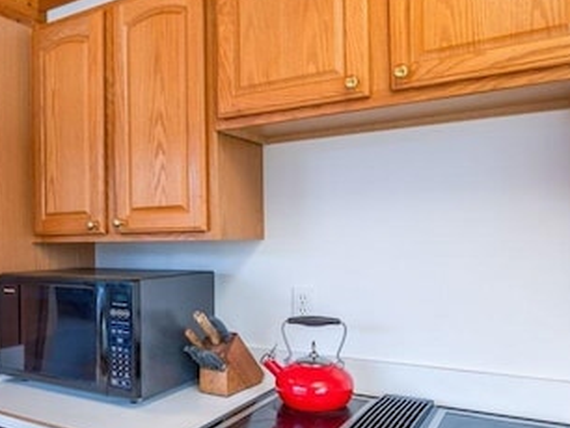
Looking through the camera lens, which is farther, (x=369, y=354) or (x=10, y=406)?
(x=369, y=354)

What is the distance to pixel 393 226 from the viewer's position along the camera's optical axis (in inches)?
62.6

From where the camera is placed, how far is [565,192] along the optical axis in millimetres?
1418

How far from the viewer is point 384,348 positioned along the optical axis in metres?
1.59

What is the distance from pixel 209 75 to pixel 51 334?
0.90m

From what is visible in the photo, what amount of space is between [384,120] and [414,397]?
2.57ft

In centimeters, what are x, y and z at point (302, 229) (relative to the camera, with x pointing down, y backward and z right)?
(5, -171, 4)

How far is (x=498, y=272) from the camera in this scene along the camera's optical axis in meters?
1.47

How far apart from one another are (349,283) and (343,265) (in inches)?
2.3

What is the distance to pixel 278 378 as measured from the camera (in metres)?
1.37

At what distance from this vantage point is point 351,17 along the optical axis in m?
1.31

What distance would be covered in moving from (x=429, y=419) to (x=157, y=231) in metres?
0.89

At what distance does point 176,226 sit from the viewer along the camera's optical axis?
4.98 feet

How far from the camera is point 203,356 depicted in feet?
4.96

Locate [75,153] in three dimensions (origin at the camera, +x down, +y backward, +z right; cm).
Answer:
(-19, -165, -69)

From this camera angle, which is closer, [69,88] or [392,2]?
[392,2]

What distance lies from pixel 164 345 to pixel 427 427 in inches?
28.5

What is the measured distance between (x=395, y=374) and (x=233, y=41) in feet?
3.39

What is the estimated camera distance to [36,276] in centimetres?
153

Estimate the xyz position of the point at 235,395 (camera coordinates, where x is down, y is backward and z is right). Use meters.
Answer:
(0.54, -1.53, -0.15)
